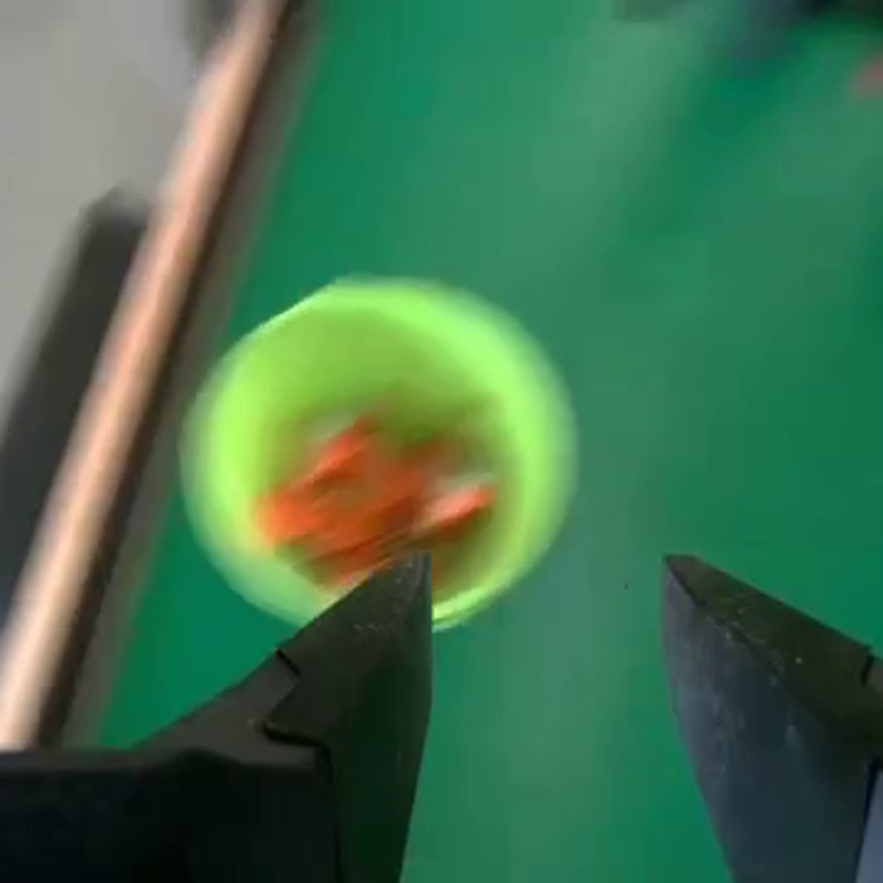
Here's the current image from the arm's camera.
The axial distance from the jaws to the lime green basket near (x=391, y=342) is 296 mm.
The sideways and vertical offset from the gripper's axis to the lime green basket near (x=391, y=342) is 55 mm to the left and 30 mm down.
